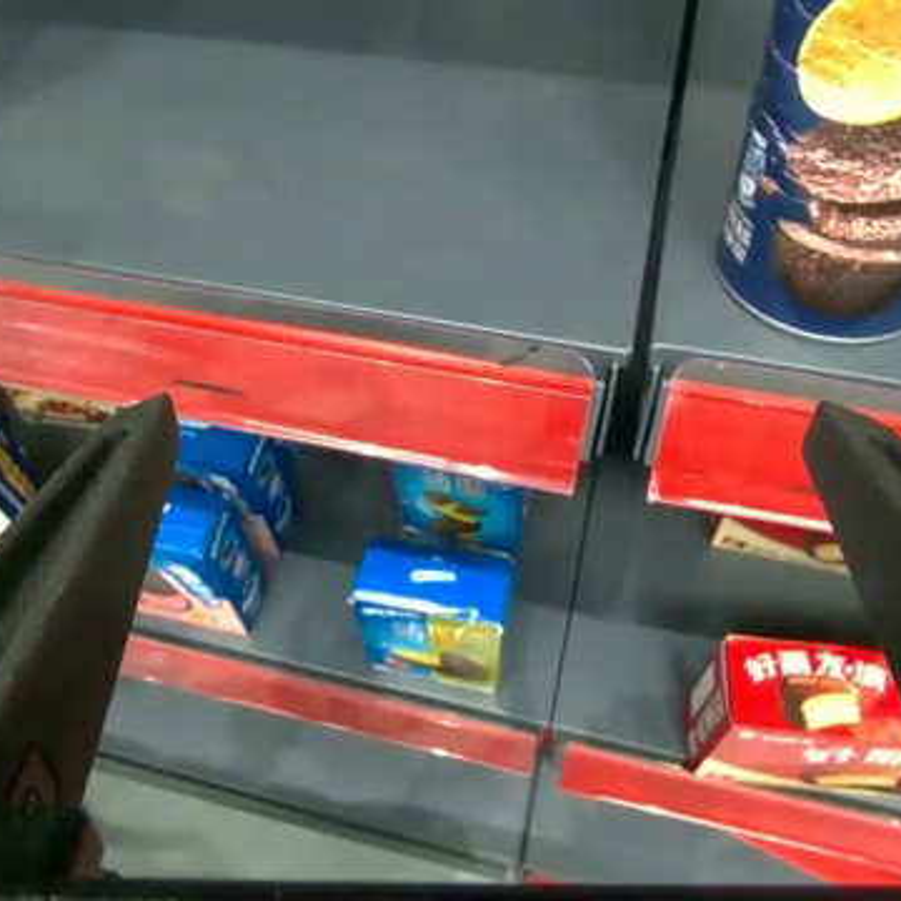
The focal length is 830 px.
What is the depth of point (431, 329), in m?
0.267
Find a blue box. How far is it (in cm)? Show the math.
Pixel: (429, 599)
Edge pixels: (350, 601), (504, 624)
Apparent span = sqrt((504 - 350)**2 + (624 - 601)**2) = 156 px
True span ~ 9.7 cm
Distance from the camera = focal length * true span / apparent span = 830 * 9.7 / 156 = 51.6 cm
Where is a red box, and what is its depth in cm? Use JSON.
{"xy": [797, 704], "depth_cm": 48.4}
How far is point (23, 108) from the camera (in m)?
0.329
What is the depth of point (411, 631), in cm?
53.6
